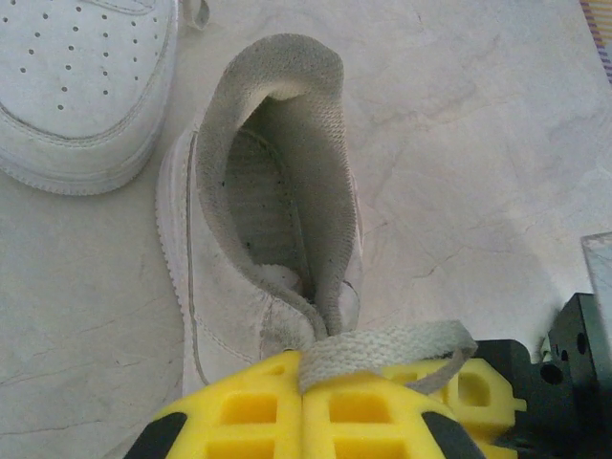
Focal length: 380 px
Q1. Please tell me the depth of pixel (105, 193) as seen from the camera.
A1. 0.196 m

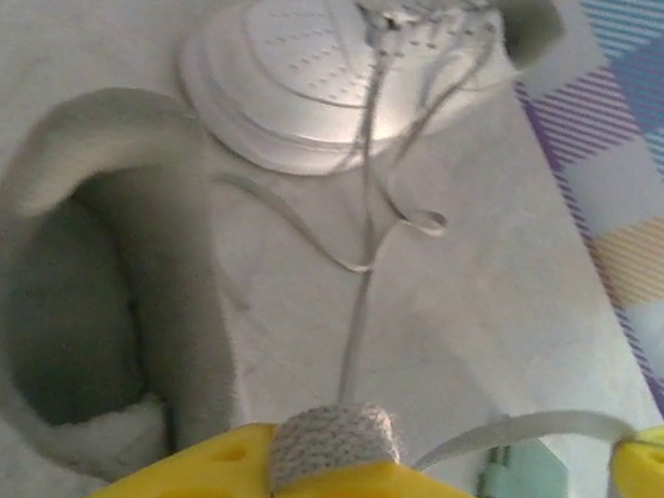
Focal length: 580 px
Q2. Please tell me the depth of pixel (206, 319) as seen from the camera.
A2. 0.159 m

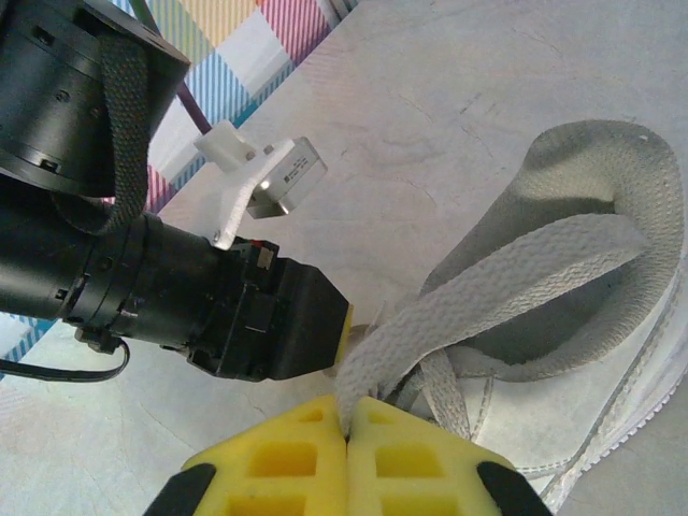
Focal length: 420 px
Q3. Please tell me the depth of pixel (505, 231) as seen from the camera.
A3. 0.162 m

